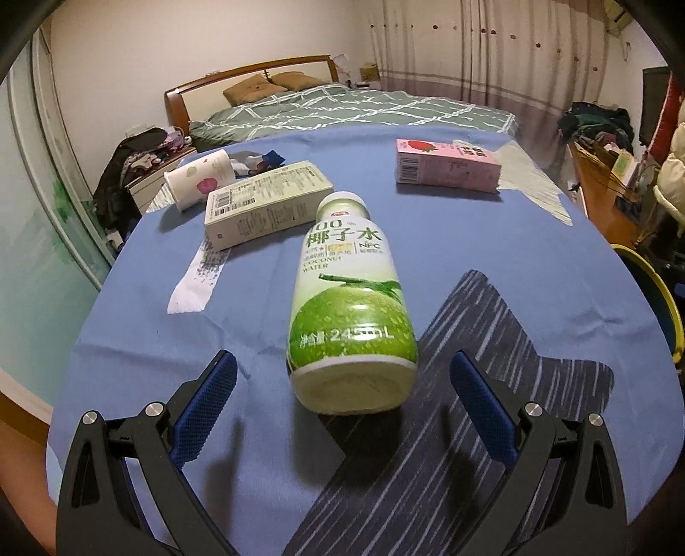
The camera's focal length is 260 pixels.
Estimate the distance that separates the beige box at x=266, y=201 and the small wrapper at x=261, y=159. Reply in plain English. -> ~15.4 cm
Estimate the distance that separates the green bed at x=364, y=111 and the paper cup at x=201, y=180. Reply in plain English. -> ~141.2 cm
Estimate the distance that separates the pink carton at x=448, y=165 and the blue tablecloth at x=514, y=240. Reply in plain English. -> ~10.9 cm
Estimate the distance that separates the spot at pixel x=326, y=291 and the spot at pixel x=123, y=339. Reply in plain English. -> ~18.9 cm
